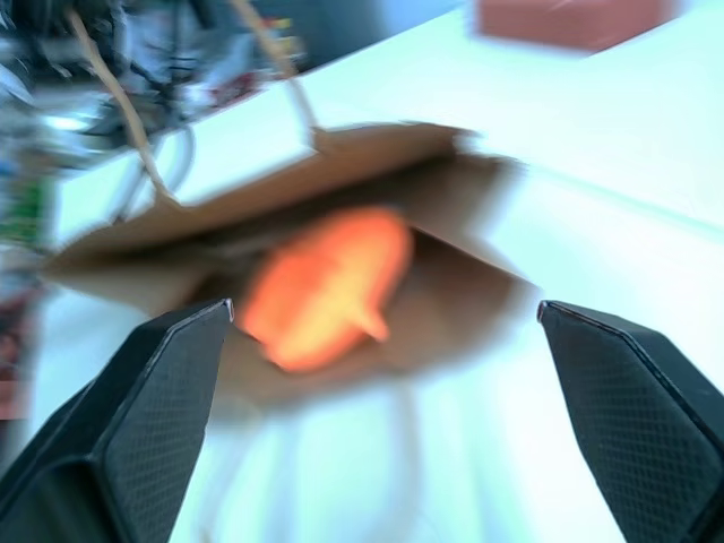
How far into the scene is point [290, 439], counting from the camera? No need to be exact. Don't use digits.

Two hundred fourteen millimetres

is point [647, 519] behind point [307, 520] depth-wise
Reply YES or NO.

NO

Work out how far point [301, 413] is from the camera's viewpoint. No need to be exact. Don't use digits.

Two hundred twenty-three millimetres

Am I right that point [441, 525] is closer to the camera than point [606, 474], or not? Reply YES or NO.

NO

